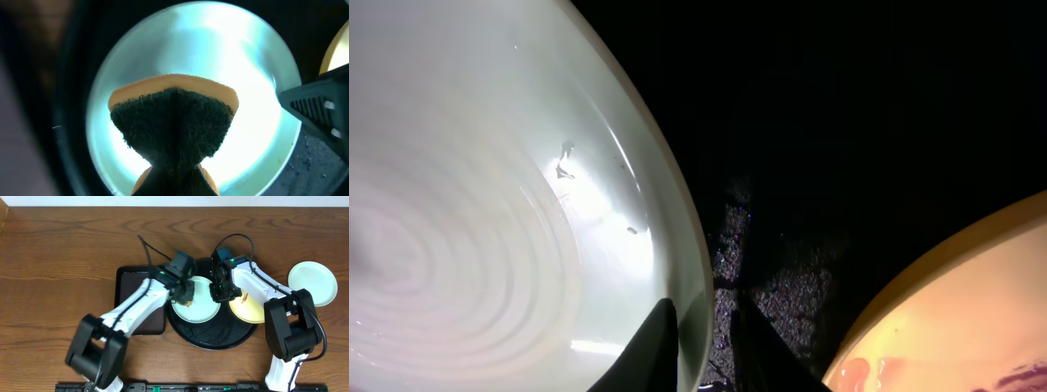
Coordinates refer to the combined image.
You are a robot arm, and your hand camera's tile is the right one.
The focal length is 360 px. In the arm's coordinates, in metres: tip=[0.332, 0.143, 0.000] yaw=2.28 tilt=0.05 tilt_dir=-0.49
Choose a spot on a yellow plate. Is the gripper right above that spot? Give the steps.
Yellow plate: pixel (971, 305)
Spot straight below the gripper: (694, 324)
Offset right in the image ≈ 0.072 m
Offset up in the image ≈ 0.007 m
Image right, in the arm's axes = (cos(yaw), sin(yaw)) = (cos(2.28), sin(2.28)) = (-0.651, 0.759)
Image up, in the arm's axes = (-sin(yaw), cos(yaw)) = (-0.759, -0.651)
Move = offset right × image right + offset up × image up = 0.072 × (-0.651, 0.759) + 0.007 × (-0.759, -0.651) = (-0.052, 0.050) m
Target = tip + move = (0.332, 0.143) + (-0.052, 0.050) = (0.280, 0.193) m
Distance to move = √((-0.052)² + 0.050²) = 0.072 m
Lined up (within 0.02 m)? 0.072 ≥ 0.02, so no
